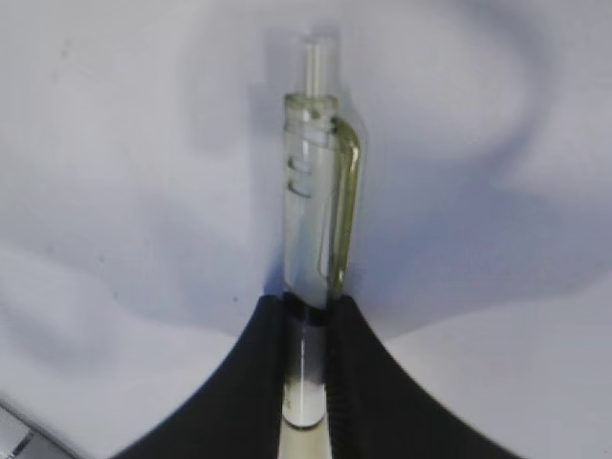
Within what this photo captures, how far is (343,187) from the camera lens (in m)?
0.097

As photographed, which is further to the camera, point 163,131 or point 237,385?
point 163,131

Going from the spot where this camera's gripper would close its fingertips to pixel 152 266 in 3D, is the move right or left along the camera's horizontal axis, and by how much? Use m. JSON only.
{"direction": "left", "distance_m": 0.037}

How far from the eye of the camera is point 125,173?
10.5cm

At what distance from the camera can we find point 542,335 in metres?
0.111

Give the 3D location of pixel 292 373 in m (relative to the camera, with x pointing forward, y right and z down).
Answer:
(0.112, -0.004, 0.039)

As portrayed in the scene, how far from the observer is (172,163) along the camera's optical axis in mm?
103

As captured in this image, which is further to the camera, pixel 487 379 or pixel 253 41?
pixel 487 379

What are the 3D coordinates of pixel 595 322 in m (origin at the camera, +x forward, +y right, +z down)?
(0.108, 0.066, 0.026)

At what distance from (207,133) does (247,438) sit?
0.198 feet

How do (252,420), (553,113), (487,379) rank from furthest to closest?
(487,379) > (553,113) > (252,420)

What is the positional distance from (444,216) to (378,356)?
0.110ft

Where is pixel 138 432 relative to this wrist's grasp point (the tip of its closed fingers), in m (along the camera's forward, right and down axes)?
(0.021, -0.050, 0.041)

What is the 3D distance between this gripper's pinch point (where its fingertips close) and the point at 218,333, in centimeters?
2.3

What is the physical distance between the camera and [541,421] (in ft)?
0.402

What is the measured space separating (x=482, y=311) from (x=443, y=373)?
0.069ft

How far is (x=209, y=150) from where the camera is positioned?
0.330 ft

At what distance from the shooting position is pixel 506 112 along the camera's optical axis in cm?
9.1

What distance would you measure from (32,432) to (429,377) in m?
0.123

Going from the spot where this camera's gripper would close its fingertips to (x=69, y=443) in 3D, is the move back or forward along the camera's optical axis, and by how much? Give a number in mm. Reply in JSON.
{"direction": "forward", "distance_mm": 27}

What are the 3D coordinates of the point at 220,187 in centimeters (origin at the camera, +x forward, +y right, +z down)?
(10.4, -1.9, -0.5)

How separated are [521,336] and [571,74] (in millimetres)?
60

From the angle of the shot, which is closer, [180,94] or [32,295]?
[180,94]

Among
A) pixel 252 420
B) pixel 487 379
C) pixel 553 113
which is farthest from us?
pixel 487 379

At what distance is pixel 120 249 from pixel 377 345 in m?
0.065

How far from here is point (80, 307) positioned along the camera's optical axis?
0.124m

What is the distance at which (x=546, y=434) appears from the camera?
0.124 m
